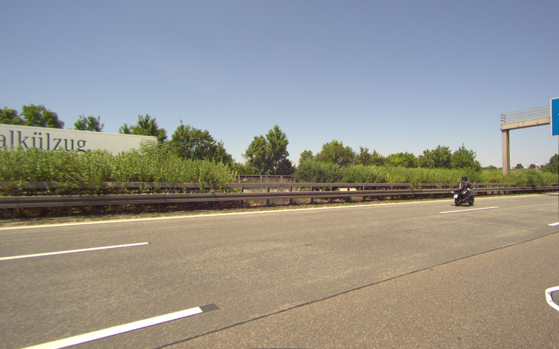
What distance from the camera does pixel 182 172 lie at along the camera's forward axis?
1125cm

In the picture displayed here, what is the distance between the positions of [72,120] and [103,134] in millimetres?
11707

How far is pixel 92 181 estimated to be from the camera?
9291 mm

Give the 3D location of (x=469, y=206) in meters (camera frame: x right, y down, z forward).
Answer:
(8.93, 1.35, 13.63)

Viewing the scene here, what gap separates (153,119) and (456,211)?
29.9 m

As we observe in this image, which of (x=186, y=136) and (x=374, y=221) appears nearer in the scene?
(x=374, y=221)

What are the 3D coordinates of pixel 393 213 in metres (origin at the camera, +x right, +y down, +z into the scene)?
(4.28, 1.36, 10.94)

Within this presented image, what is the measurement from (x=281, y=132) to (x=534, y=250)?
115ft

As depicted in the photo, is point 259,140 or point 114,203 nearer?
point 114,203

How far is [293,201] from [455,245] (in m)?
8.44

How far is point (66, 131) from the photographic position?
710 inches

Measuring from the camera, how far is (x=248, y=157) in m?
40.3

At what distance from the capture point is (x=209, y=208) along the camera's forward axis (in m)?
11.2

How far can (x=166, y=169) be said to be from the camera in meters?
10.9

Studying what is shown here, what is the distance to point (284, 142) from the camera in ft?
137

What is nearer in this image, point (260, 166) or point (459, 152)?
point (260, 166)

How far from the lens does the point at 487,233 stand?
762cm

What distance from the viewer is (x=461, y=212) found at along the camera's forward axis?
1175 centimetres

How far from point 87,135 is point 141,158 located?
11.3 m

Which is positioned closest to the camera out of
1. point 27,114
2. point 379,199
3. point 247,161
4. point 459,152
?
point 379,199

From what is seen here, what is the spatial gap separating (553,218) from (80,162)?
54.5 ft

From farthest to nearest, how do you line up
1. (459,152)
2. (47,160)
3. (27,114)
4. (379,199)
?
1. (459,152)
2. (27,114)
3. (379,199)
4. (47,160)

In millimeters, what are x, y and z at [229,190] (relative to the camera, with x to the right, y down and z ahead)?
(-2181, 550, 11911)
